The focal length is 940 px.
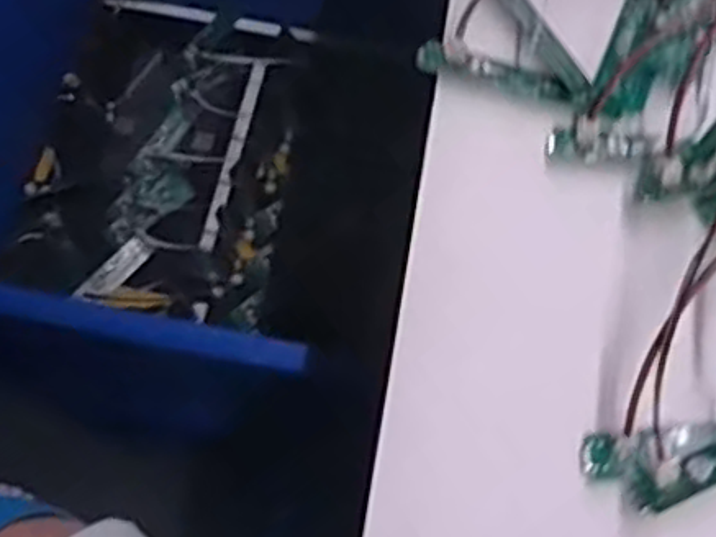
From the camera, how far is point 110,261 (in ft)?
2.77

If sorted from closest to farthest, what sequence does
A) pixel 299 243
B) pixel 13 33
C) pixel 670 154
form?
1. pixel 670 154
2. pixel 299 243
3. pixel 13 33

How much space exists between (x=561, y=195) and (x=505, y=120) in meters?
0.04

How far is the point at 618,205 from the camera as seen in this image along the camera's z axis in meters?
0.36

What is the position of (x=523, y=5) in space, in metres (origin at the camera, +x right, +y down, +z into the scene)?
(0.068, -0.109, 0.388)

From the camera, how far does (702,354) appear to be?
13.31 inches

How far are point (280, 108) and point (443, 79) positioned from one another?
20.77 inches

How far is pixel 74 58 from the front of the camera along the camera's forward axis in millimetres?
945

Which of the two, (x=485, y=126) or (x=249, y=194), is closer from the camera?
(x=485, y=126)

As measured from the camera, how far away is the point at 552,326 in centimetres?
36.8

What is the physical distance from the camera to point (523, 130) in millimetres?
372

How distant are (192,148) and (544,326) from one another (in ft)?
1.88

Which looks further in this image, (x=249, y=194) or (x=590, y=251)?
(x=249, y=194)

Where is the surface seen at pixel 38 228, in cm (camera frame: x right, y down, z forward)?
(-28.0, -3.5, 85.0)

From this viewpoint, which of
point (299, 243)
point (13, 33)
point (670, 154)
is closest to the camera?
point (670, 154)

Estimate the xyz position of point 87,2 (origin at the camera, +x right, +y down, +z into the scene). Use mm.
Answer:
(-260, -257, 933)

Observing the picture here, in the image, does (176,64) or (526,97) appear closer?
(526,97)

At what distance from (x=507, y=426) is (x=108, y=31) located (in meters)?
0.71

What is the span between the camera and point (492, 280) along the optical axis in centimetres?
37.4

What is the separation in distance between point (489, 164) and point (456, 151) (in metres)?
0.01

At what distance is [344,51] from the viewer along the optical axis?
914mm

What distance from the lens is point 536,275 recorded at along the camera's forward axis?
1.217 feet
